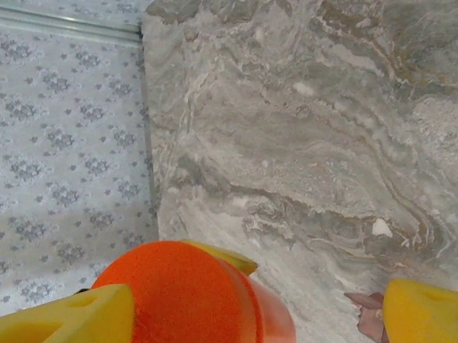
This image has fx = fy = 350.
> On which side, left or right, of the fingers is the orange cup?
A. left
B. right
A. left
